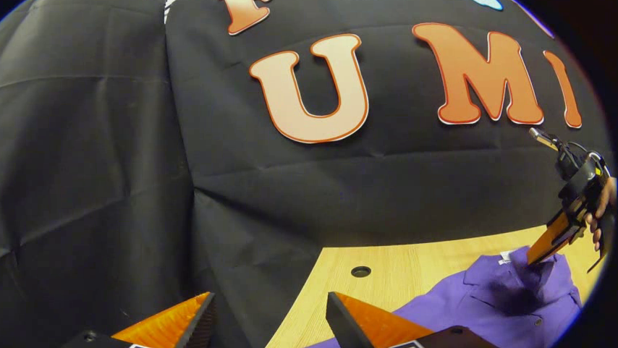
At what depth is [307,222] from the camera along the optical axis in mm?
757

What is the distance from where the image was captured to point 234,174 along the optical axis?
769mm

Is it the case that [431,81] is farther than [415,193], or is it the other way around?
[415,193]

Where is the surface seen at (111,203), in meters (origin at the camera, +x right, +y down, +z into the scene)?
(-0.530, 0.077, 0.457)

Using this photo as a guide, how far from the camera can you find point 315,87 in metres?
0.616

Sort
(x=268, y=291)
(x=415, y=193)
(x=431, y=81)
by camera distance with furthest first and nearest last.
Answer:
(x=268, y=291)
(x=415, y=193)
(x=431, y=81)

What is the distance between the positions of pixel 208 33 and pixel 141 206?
2.375ft

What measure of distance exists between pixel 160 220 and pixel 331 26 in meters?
0.848

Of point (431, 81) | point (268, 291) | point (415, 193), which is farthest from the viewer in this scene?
point (268, 291)

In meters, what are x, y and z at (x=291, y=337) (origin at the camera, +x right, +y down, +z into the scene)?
(-0.019, 0.365, 0.352)

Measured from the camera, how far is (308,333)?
0.363m

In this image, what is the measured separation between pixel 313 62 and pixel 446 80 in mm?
370

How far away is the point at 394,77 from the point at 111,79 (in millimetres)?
831

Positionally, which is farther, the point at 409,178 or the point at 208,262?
the point at 208,262

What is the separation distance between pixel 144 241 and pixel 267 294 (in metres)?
0.512

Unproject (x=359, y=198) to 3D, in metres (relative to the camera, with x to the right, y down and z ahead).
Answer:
(0.152, 0.080, 0.681)

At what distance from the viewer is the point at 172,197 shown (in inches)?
26.64

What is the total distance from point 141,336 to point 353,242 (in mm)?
736

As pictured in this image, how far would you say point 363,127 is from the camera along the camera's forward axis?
61.2 centimetres

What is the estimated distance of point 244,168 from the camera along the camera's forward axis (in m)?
0.751

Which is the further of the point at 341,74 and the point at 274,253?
the point at 274,253

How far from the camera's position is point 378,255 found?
664 millimetres

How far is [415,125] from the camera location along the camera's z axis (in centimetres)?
56.7
